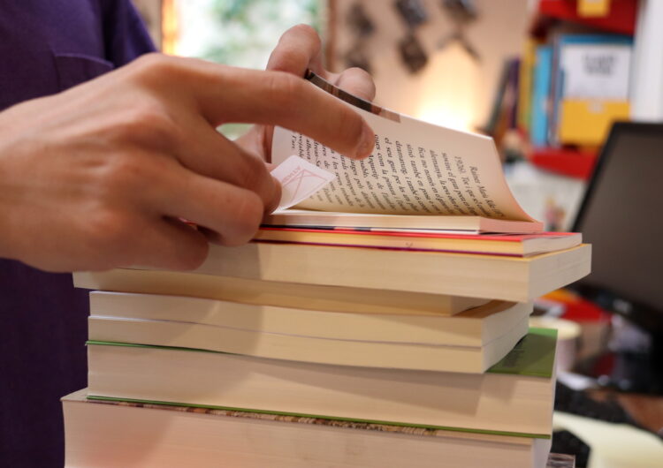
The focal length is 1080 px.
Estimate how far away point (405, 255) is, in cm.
45.9
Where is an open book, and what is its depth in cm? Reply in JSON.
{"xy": [405, 178], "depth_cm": 50.7}
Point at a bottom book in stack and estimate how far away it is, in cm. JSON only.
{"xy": [307, 410], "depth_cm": 49.1}
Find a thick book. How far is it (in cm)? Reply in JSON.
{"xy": [399, 270], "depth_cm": 46.1}
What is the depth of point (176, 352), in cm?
50.3
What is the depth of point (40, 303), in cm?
72.0
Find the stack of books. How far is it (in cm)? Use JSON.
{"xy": [328, 345], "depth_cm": 47.8}
